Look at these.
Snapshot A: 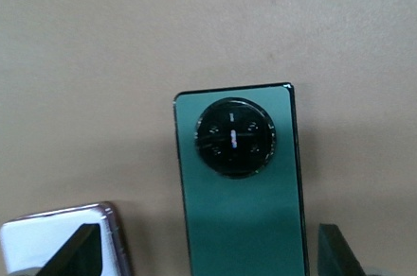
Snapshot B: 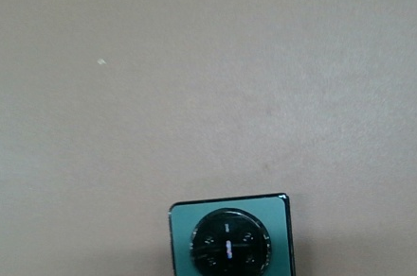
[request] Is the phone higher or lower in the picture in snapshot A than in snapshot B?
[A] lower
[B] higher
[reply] B
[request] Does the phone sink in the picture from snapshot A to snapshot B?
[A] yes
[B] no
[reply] A
